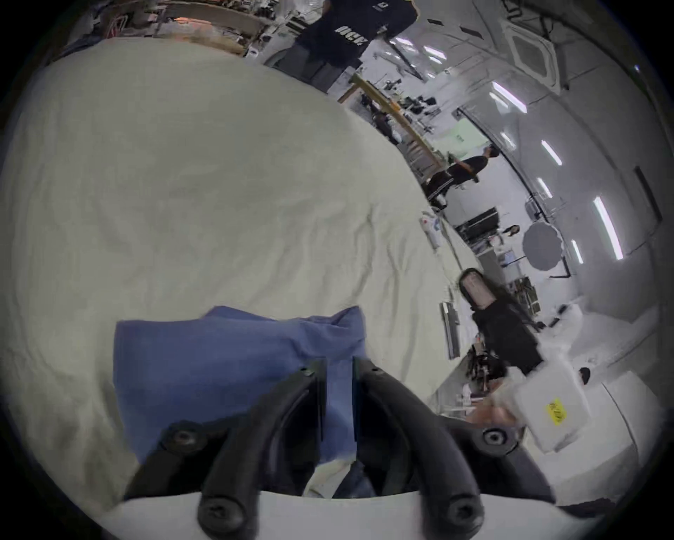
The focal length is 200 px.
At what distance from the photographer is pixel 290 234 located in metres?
0.25

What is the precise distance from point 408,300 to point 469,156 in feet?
16.78

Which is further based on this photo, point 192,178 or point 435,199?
point 435,199

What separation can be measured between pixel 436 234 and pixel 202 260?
27.63 inches

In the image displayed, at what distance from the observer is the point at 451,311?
53.8 cm

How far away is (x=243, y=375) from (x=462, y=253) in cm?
209.6

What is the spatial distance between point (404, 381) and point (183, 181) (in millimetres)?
421

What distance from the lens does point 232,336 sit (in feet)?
0.51

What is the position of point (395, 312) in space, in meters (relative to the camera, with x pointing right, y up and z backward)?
(0.104, -0.073, -0.340)

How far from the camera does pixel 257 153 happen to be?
263 mm

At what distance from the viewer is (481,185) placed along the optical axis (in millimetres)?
3734

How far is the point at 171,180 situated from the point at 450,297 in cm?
71.2

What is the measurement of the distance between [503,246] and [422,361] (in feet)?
16.42

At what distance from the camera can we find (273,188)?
26.1 cm

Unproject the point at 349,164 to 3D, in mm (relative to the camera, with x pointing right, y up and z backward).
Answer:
(32, 270, -460)

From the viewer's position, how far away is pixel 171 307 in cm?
13.0

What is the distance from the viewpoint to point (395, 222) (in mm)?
489

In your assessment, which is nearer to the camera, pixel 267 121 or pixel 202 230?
pixel 202 230

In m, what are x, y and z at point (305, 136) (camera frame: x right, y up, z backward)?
(-0.070, 0.300, -0.380)

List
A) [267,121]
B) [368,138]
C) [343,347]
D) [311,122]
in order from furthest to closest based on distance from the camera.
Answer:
1. [368,138]
2. [311,122]
3. [267,121]
4. [343,347]

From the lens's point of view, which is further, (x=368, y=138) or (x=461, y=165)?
(x=461, y=165)

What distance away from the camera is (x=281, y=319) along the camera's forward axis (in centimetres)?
19.8

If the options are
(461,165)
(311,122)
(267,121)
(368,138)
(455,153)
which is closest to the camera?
(267,121)
